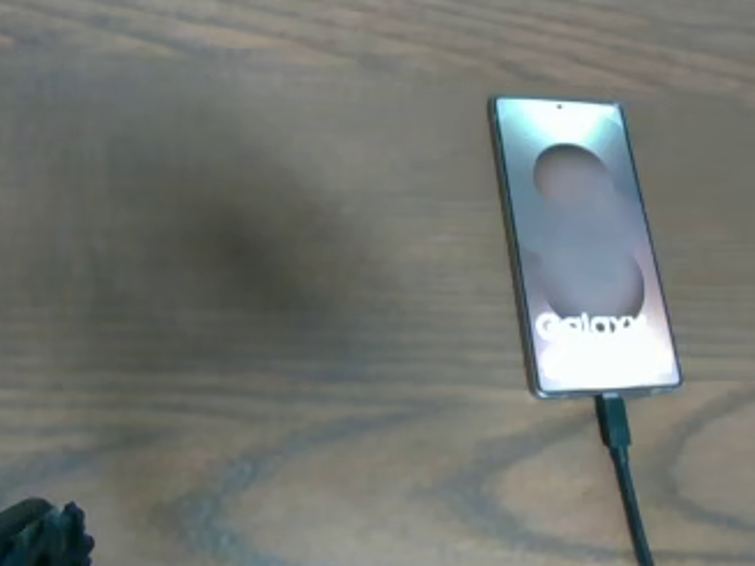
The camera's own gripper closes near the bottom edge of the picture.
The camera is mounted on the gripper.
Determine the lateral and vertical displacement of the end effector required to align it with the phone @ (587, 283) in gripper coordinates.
2.9 in right and 3.6 in down
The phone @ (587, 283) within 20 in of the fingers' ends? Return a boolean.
true
